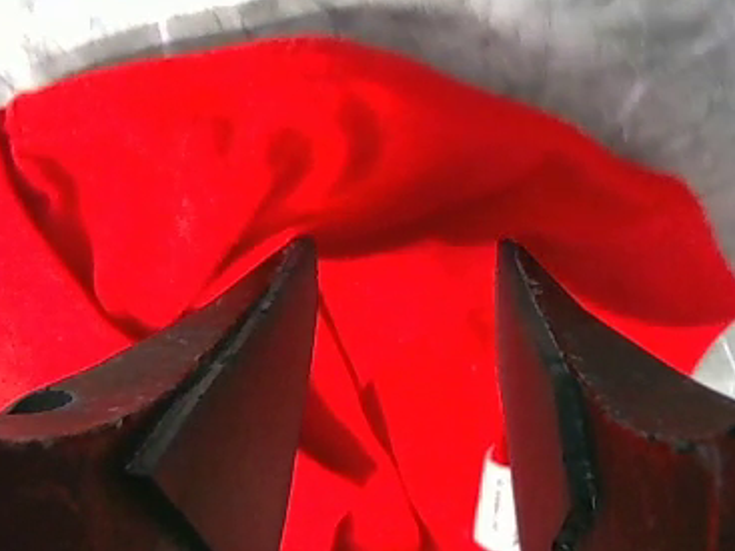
Sideways adjustment for the white tag at (491,507) in millimeters? Answer in JSON. Positive means right. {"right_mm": 20}
